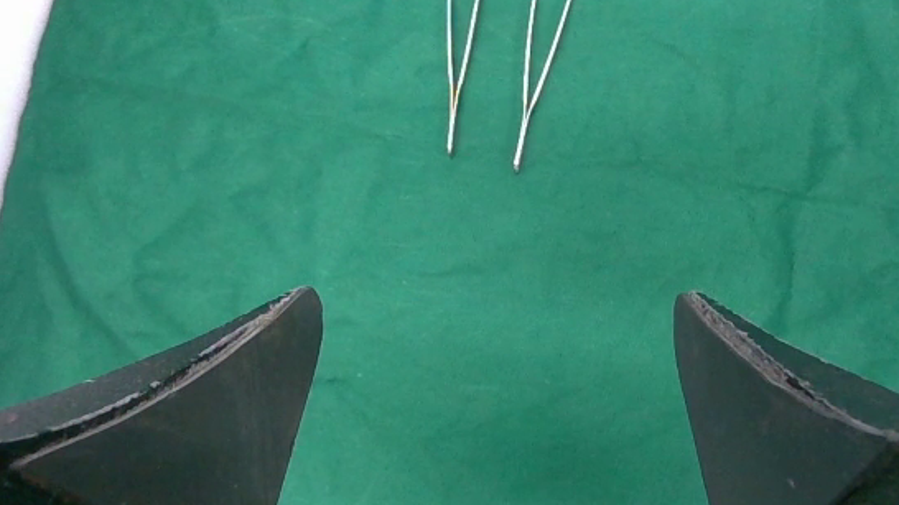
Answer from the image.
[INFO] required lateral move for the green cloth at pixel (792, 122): right
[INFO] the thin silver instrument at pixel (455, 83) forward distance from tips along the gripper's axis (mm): 194
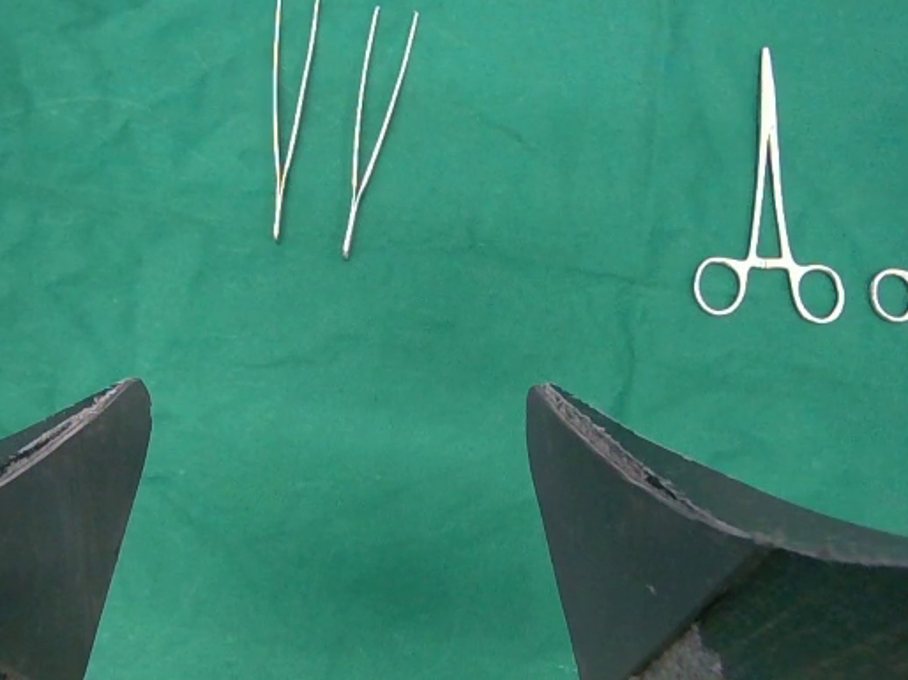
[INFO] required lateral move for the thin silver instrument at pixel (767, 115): right
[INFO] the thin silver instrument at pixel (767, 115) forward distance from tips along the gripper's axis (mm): 218
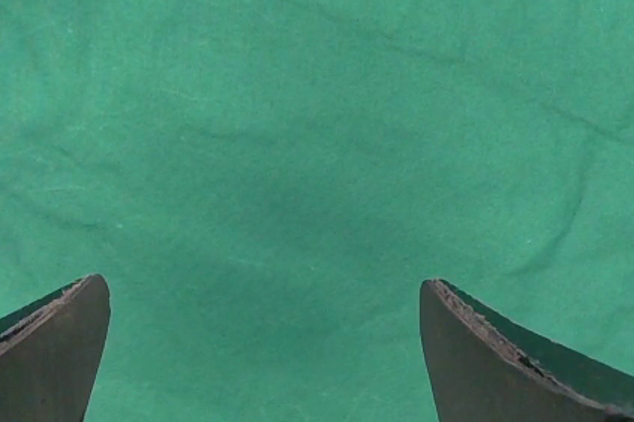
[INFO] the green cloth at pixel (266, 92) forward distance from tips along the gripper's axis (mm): 136
